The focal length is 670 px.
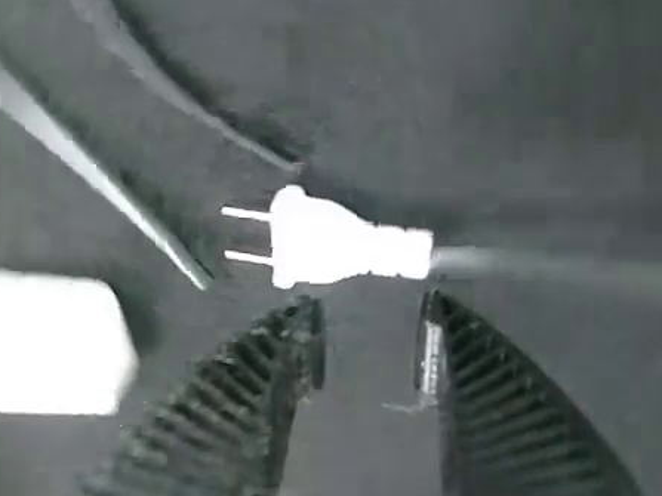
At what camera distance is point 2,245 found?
0.612 ft

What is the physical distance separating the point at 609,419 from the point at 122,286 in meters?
0.147

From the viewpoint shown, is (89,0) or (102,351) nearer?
(89,0)

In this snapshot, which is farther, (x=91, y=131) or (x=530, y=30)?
(x=91, y=131)

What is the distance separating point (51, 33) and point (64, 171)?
0.035 meters

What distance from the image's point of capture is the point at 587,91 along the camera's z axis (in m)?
0.146

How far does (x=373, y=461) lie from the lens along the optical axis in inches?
8.68

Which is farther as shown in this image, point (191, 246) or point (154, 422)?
point (191, 246)

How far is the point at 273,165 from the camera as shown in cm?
16.4

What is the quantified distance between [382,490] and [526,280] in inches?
3.78

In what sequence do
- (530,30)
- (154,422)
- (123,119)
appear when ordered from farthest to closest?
(123,119) > (530,30) > (154,422)

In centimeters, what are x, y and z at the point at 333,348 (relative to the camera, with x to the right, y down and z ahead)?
(0.1, 2.9, 19.5)

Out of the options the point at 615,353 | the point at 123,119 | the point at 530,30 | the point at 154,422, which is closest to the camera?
the point at 154,422

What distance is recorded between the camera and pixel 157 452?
9.3 cm

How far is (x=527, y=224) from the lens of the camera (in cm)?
16.6

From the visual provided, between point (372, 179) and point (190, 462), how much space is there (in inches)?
3.53

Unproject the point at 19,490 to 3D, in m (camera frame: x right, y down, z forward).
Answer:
(-0.109, 0.085, 0.248)

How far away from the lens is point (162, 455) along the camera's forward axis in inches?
3.64

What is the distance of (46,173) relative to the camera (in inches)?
6.80

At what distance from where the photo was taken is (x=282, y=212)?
0.171 meters

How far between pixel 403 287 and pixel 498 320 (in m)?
0.028

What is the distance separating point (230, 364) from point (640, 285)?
0.379 feet

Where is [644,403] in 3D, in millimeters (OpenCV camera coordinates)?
(92, 46, 195)
